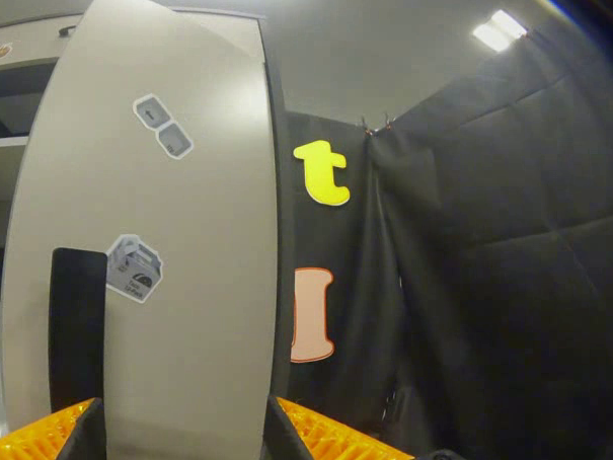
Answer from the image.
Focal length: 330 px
From where the picture was taken, the surface at <424, 291> is about 953 mm away.
Measured from the camera, the farther of the surface at <184, 201> and the surface at <356, 292> is the surface at <356, 292>.
The camera is separated from the surface at <133, 204> by 249 mm.
For the surface at <176, 281> versus the surface at <374, 350>, the deeper object is the surface at <374, 350>.
The 3D distance between the surface at <356, 292> and the surface at <424, 291> comes to 231 mm.
The image puts the surface at <374, 286> at a depth of 1072 mm.
